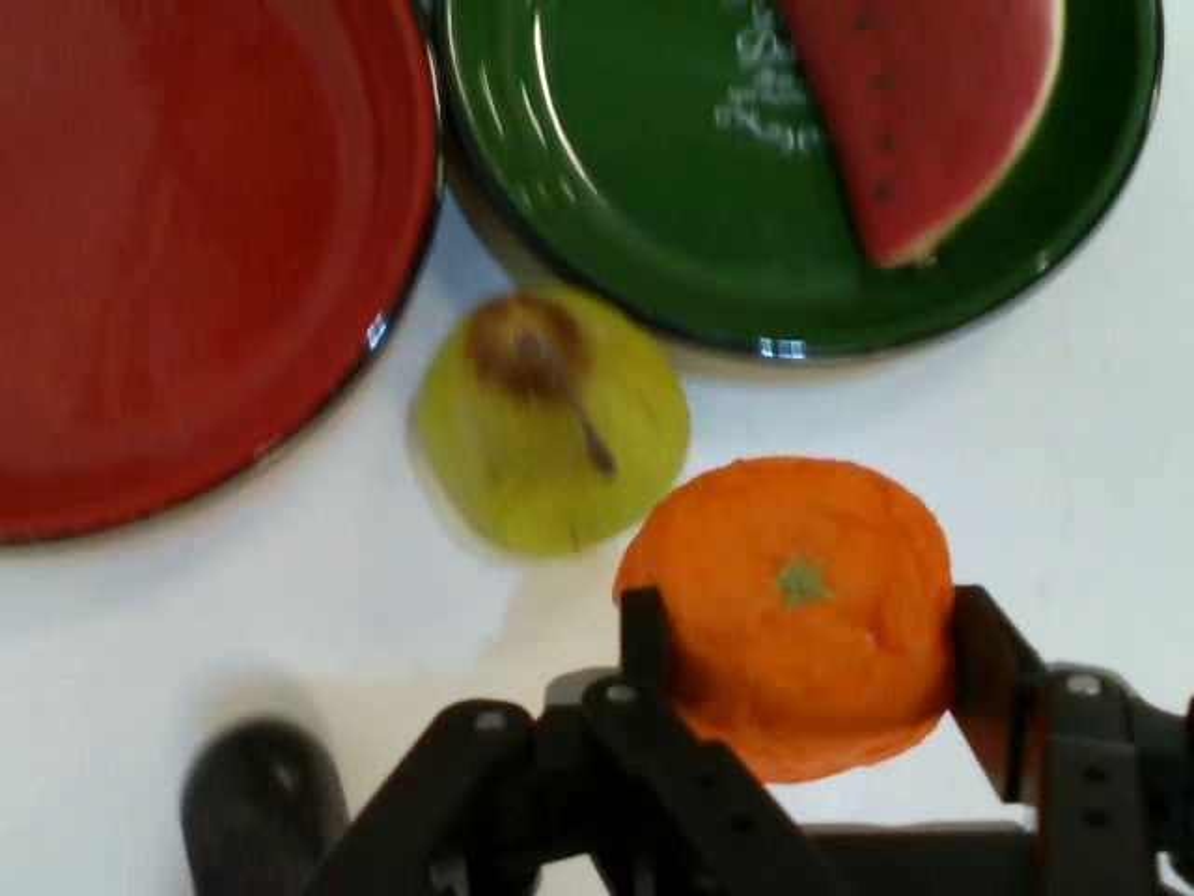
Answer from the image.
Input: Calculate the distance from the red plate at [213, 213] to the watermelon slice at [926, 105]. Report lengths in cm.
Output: roughly 22.3 centimeters
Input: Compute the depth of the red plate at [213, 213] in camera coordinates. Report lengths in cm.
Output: roughly 35.8 centimeters
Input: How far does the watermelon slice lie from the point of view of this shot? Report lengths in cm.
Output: roughly 34.4 centimeters
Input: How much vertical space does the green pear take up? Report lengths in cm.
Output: roughly 9.1 centimeters
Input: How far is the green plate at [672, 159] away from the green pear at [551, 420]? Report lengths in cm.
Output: roughly 13.3 centimeters
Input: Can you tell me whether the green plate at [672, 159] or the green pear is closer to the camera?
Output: the green pear
